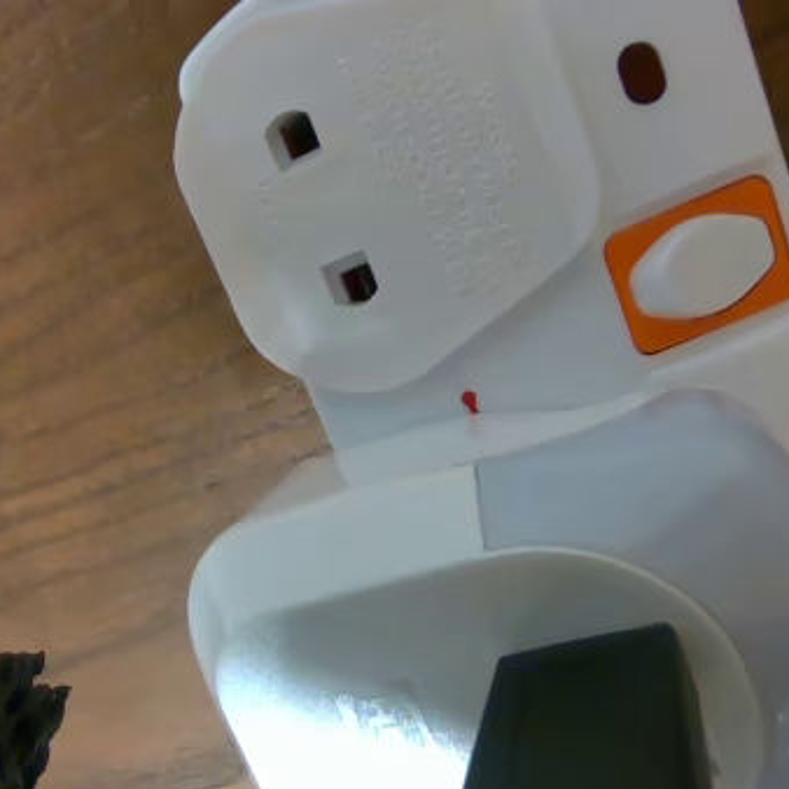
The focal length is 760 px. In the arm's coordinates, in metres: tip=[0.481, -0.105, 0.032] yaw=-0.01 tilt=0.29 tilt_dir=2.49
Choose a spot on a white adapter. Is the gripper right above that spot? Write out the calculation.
White adapter: pixel (486, 176)
Spot straight below the gripper: (381, 694)
Gap right in the picture ≈ 0.009 m
Gap up in the picture ≈ 0.062 m
Picture right, in the arm's axes = (cos(yaw), sin(yaw)) = (cos(-0.01), sin(-0.01)) = (1.000, -0.010)
Picture up, in the arm's axes = (-sin(yaw), cos(yaw)) = (0.010, 1.000)
Move = gap right × picture right + gap up × picture up = 0.009 × (1.000, -0.010) + 0.062 × (0.010, 1.000) = (0.010, 0.062) m
New position = tip + move = (0.481, -0.105) + (0.010, 0.062) = (0.491, -0.043) m
Length of the move = √(0.010² + 0.062²) = 0.063 m
Lined up (within 0.02 m)? 0.063 ≥ 0.02, so no
